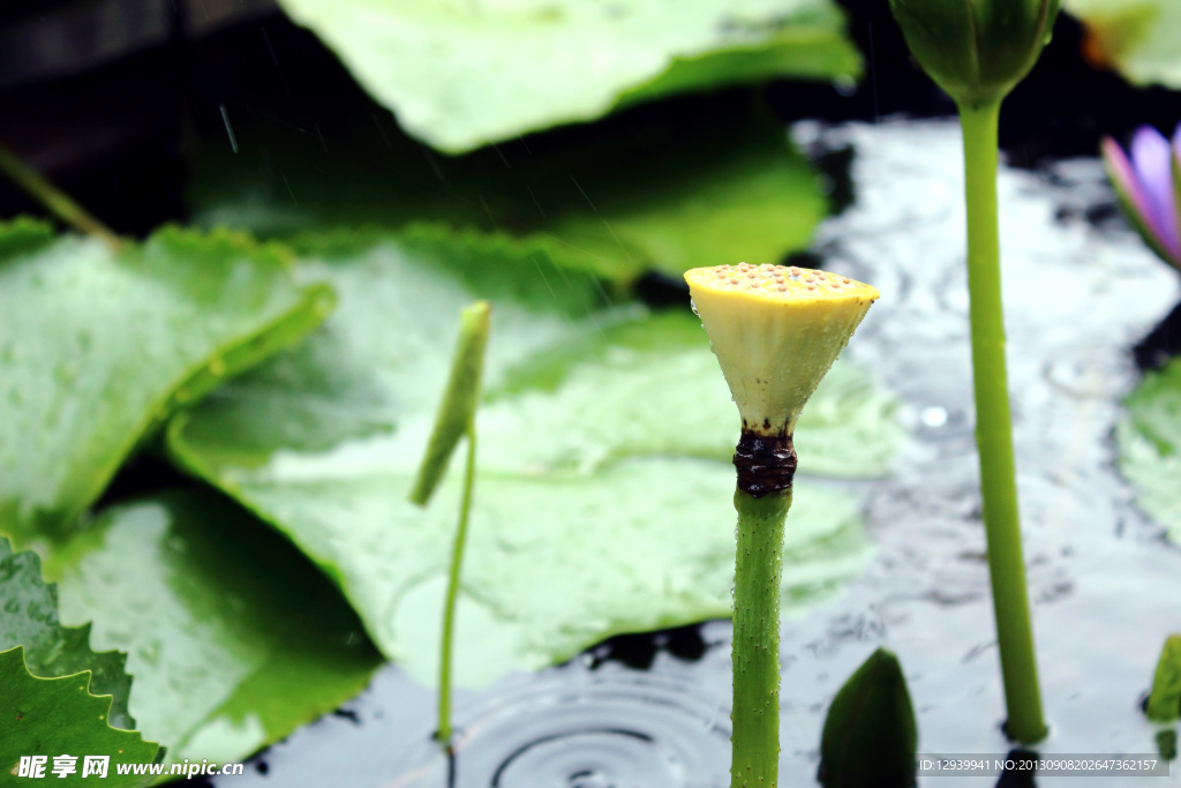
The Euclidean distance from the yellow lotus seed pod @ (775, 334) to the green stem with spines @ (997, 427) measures twelve centimetres.
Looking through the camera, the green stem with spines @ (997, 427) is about forty-one centimetres away.
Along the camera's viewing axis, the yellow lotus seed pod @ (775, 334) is thirty-two centimetres out.
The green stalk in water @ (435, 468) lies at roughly forty-eight centimetres from the camera.
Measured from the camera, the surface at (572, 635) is fifty-three centimetres away.
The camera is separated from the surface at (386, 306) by seventy-one centimetres.
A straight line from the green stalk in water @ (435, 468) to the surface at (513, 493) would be fourteen centimetres long.
